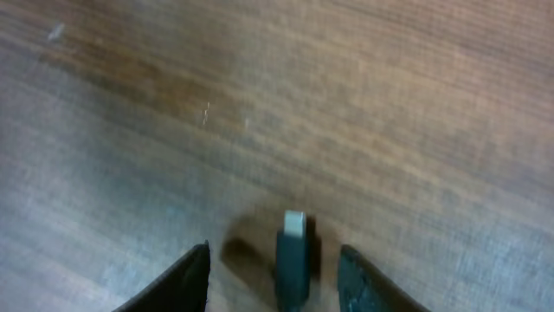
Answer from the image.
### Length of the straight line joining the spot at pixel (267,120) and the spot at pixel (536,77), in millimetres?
approx. 85 mm

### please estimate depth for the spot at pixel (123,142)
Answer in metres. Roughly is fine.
approx. 0.11 m

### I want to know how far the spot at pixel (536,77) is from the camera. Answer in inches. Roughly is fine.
approx. 3 in

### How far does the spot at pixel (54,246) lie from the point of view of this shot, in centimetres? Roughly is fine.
approx. 11 cm

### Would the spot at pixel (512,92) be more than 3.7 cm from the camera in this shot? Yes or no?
yes

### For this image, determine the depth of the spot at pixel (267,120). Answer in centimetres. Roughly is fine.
approx. 10 cm

